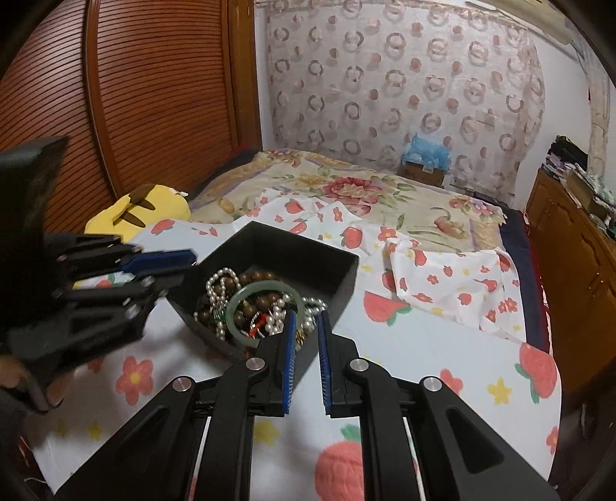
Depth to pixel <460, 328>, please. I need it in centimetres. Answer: 20.7 centimetres.
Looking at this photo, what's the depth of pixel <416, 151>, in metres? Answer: 1.561 metres.
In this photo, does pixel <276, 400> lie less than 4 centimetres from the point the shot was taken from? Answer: No.
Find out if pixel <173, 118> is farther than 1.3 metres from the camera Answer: No.
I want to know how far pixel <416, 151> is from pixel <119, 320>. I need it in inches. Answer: 77.0 inches.
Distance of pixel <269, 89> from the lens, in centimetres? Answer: 175.0 centimetres.
